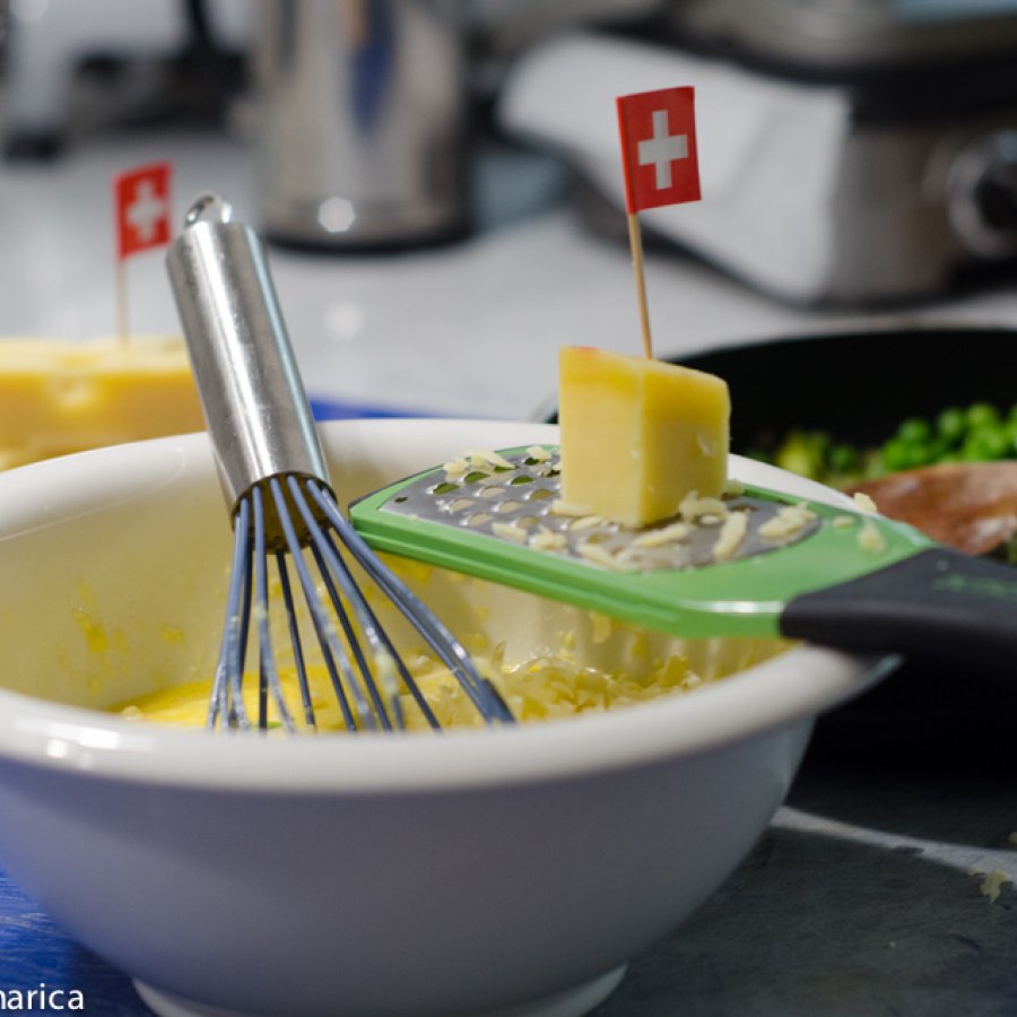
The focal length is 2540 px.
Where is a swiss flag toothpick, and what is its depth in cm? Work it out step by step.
Pixel: (657, 167)
Edge pixels: (646, 354), (666, 88)
Span in pixels = √((666 − 646)² + (354 − 88)²) = 267 px
Real span ≈ 6.0 cm
Distance = focal length × real span / span in pixels = 2540 × 6.0 / 267 = 57.1 cm
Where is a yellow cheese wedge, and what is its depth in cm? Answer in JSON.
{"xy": [67, 399], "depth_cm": 77.6}
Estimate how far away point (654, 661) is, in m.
0.589
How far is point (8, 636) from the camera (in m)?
0.585
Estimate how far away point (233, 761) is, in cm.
46.4
